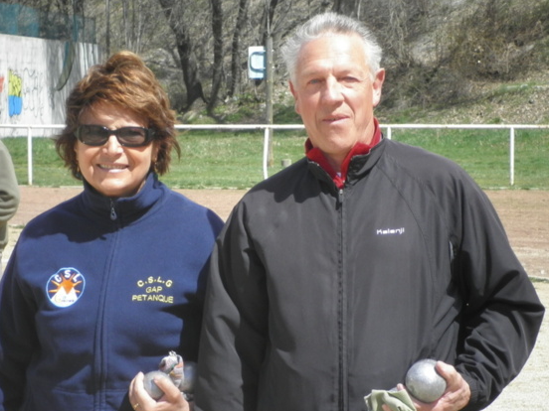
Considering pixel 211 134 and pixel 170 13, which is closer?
pixel 211 134

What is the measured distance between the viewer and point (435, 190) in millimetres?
2503

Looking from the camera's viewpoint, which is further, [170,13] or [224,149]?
[170,13]

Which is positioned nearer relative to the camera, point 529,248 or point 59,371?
point 59,371

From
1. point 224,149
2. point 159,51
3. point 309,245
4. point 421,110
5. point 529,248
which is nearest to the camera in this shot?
point 309,245

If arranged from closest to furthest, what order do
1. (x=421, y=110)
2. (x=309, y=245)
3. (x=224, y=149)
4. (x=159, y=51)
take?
(x=309, y=245), (x=224, y=149), (x=421, y=110), (x=159, y=51)

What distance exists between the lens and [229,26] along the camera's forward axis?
1555 inches

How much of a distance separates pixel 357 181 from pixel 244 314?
0.45 m

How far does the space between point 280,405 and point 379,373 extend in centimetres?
27

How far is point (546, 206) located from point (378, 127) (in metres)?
14.6

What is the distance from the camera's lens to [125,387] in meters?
2.57

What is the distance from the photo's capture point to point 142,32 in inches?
1511

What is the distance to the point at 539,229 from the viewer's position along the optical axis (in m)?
14.2

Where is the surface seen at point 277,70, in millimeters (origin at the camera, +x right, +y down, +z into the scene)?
(135, -5264, 38049)

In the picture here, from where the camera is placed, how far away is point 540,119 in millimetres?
29186

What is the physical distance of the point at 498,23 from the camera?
3477cm

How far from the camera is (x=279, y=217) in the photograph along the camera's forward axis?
2501 mm

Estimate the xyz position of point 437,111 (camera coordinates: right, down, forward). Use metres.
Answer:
(5.34, -3.09, 32.10)

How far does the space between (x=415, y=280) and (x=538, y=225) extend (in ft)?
41.5

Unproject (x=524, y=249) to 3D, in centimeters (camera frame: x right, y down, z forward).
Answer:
(320, 57, 1250)

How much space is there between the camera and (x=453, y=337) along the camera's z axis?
99.8 inches

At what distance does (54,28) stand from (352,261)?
32.5 metres

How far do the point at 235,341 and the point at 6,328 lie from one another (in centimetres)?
69
